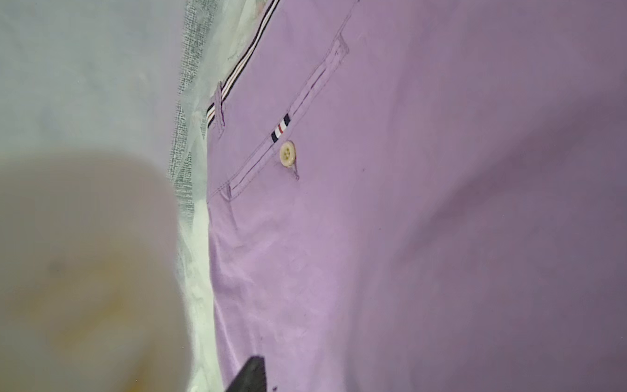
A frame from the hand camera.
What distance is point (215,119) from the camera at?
That's 11.3 inches.

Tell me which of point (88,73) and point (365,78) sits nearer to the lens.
Point (365,78) sits closer.

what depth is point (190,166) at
I'd say 20.2 inches.

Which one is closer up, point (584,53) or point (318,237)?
It looks like point (584,53) is nearer.

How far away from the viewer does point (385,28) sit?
Its depth is about 5.8 inches.

